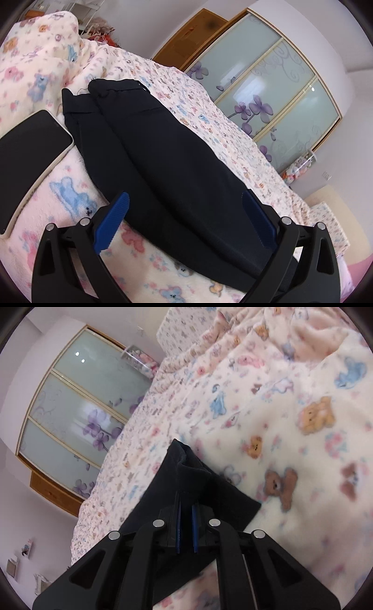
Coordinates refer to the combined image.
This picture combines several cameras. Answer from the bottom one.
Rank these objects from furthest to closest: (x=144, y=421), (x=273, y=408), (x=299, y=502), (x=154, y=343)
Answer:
(x=154, y=343) > (x=144, y=421) > (x=273, y=408) > (x=299, y=502)

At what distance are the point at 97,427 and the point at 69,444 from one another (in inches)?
22.14

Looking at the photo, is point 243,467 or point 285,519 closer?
point 285,519

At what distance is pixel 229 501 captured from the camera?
0.119 metres

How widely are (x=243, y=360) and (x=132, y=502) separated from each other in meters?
0.360

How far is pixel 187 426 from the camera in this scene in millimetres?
249

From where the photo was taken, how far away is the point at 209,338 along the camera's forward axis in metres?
0.380

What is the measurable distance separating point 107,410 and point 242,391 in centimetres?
209.9

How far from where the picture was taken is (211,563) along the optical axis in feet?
0.364

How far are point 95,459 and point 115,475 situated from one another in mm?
1727

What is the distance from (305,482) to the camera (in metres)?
0.073

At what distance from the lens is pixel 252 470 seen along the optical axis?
0.395ft

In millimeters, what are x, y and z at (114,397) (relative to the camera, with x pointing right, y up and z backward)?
(-1038, 876, -1742)

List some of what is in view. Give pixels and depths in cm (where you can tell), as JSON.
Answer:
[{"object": "pants", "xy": [187, 474], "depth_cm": 11.0}, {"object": "blanket", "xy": [291, 423]}]

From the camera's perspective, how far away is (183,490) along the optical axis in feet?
0.353

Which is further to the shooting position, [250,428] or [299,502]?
[250,428]

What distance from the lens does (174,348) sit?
2.202 ft

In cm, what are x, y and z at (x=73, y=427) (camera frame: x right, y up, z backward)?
(-168.6, 46.2, -161.5)
